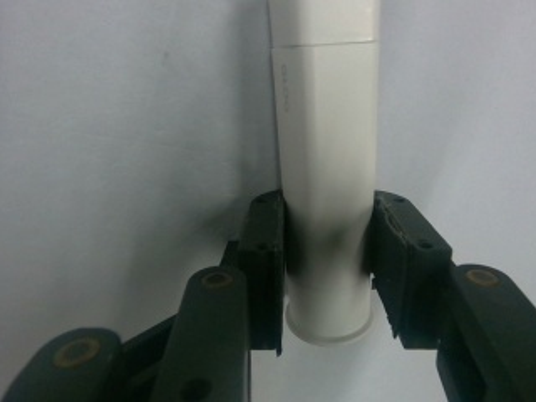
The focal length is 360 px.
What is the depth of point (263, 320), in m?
0.072
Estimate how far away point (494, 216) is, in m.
0.147
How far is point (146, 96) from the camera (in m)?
0.083
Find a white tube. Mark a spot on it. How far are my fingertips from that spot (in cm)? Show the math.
Where the fingertips would meet: at (322, 228), depth ≈ 11.2 cm
White tube: at (327, 193), depth ≈ 7.9 cm
Forward = object depth − fingertip depth = 7.9 − 11.2 = -3.3 cm
Right of the fingertips ≈ -0.2 cm
Down from the fingertips ≈ -1.0 cm
Total distance = √(forward² + right² + down²) = √((-3.3)² + (-0.2)² + (-1.0)²) = 3.5 cm
